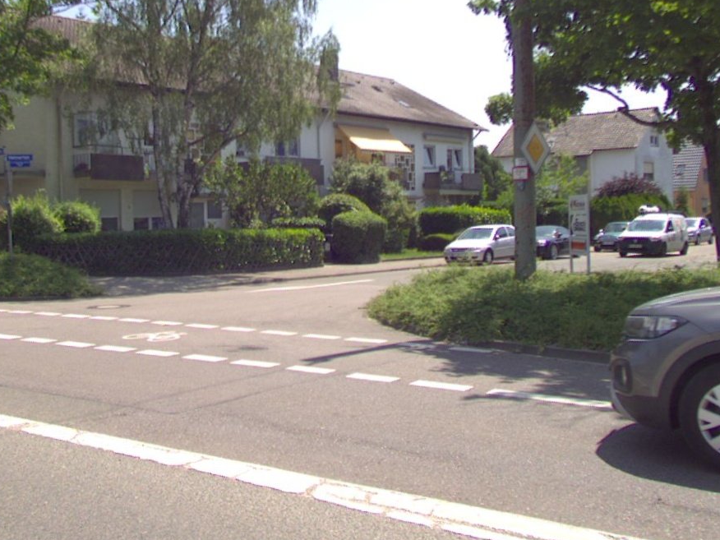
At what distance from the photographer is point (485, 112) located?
2003 cm

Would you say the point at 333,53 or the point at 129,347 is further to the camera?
the point at 333,53

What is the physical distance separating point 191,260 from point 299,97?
229 inches

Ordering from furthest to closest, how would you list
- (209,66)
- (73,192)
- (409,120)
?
(409,120), (73,192), (209,66)

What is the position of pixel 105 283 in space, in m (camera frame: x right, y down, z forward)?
(-6.97, 0.37, 21.85)

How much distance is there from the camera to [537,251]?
110 ft

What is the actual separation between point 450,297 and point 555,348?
2.69m

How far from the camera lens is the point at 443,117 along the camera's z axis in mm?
50189

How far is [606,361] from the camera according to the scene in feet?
31.6

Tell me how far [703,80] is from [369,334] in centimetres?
1060

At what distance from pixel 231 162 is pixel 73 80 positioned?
6.20m

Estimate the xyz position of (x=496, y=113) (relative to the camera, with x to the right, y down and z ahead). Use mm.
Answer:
(3167, -3595, 19818)

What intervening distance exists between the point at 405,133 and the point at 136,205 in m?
19.0

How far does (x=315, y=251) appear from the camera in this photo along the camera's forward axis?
28.1 meters

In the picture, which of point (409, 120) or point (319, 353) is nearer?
point (319, 353)

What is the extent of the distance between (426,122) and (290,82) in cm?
2456

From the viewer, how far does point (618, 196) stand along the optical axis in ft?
195

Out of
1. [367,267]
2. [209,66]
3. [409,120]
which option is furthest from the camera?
[409,120]

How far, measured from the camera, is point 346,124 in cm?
4089

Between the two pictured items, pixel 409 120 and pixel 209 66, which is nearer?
pixel 209 66

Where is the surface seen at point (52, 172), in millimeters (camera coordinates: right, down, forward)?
(-10681, -3269, 27255)

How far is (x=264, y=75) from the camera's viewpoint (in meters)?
21.9

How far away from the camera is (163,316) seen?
46.0 feet
